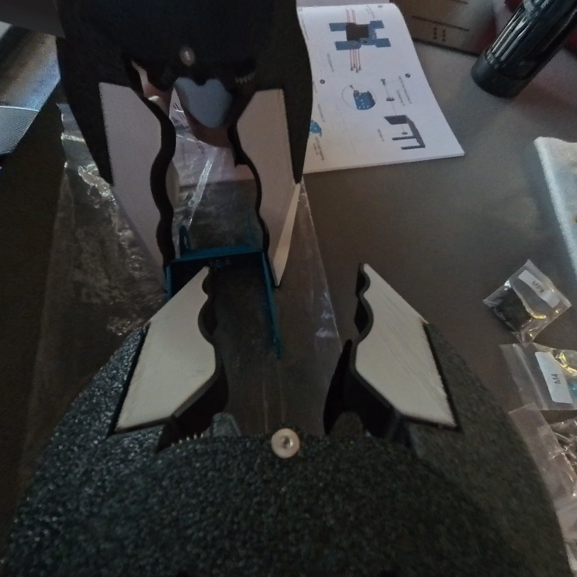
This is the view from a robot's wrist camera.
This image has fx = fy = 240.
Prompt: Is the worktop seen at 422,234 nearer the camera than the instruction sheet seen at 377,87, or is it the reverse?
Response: The worktop

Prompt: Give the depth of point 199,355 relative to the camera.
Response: 76 mm

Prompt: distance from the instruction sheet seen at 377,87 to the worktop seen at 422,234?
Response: 162 mm

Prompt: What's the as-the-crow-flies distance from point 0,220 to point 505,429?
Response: 279 mm

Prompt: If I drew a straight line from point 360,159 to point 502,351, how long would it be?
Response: 181 mm

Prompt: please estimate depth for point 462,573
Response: 36 mm

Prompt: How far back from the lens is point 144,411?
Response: 61 mm

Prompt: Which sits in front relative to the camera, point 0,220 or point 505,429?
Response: Point 505,429

